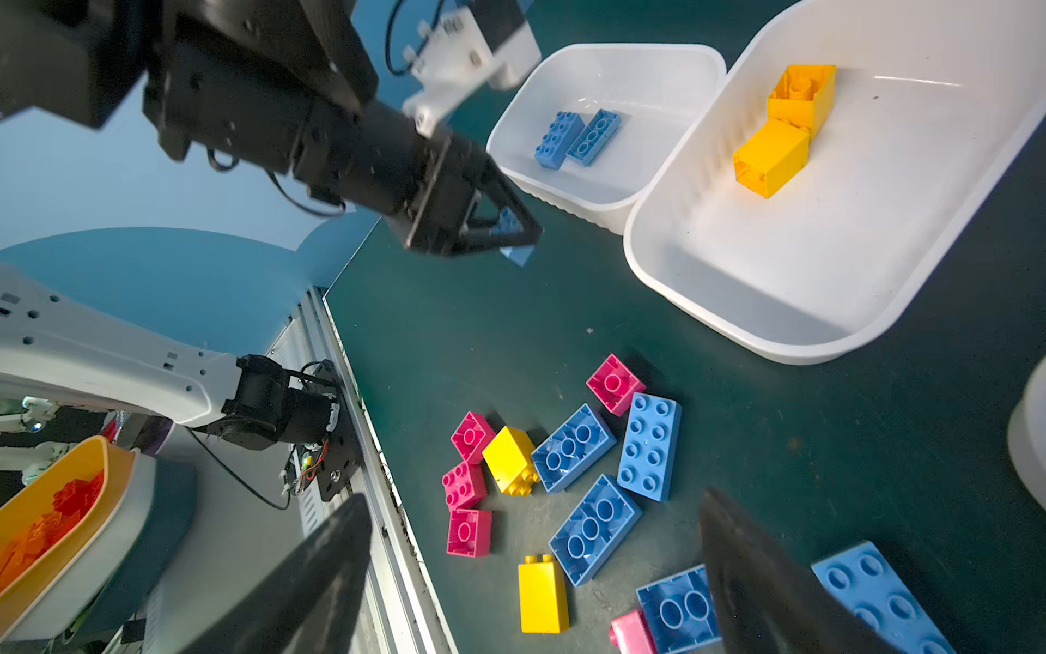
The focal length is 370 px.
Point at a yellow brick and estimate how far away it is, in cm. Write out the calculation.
Pixel: (542, 584)
Opposite edges: (520, 595), (565, 593)
Apparent size = √((565 - 520)² + (595 - 593)²) = 45 px
Physical size ≈ 3.5 cm
Depth = focal length × physical size / apparent size = 370 × 3.5 / 45 = 28.8 cm
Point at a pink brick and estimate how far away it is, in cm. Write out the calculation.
Pixel: (612, 382)
Opposite edges: (601, 400), (630, 370)
Apparent size = √((630 - 601)² + (400 - 370)²) = 42 px
Physical size ≈ 3.3 cm
Depth = focal length × physical size / apparent size = 370 × 3.3 / 42 = 29.1 cm
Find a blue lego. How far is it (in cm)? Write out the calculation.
Pixel: (604, 516)
Opposite edges: (563, 568), (624, 492)
Apparent size = √((624 - 563)² + (568 - 492)²) = 97 px
Physical size ≈ 6.7 cm
Depth = focal length × physical size / apparent size = 370 × 6.7 / 97 = 25.6 cm
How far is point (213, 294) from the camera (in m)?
0.643
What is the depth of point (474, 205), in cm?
22.2
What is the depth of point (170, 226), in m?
0.568
